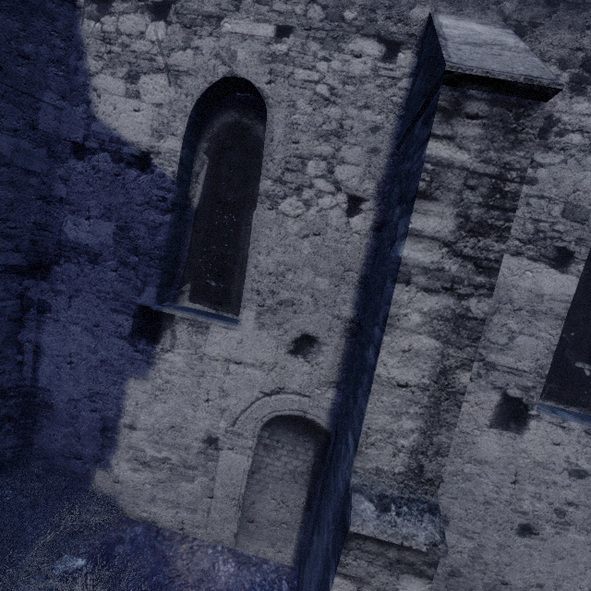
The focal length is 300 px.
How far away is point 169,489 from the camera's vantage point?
371 cm

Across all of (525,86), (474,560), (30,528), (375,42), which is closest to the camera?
(525,86)

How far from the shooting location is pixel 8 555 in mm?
3014

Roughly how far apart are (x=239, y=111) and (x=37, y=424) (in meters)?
4.65

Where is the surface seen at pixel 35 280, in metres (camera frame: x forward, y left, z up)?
(3.55, 3.12, 0.18)

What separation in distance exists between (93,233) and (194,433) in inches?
104

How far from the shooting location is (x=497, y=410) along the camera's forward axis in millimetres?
3199

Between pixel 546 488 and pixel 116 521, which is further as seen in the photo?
pixel 116 521

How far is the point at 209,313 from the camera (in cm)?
369

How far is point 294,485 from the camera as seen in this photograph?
3537 mm

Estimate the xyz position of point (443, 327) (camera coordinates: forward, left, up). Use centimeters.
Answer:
(197, -99, -21)

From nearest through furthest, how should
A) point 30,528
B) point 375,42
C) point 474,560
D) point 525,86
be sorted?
point 525,86 → point 375,42 → point 30,528 → point 474,560

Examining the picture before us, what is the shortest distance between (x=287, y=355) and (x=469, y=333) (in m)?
1.92

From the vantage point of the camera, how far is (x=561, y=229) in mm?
2938

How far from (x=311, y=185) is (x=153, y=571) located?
4596 millimetres

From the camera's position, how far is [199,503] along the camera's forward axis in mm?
3693

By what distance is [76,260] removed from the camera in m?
3.49

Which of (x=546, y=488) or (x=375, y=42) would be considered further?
(x=546, y=488)

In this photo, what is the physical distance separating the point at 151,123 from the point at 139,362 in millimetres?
2721

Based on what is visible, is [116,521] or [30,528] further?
[116,521]

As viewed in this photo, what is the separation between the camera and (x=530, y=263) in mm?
3002

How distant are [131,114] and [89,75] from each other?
63 cm

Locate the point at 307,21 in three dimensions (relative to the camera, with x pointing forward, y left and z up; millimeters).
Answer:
(2953, -125, 2736)
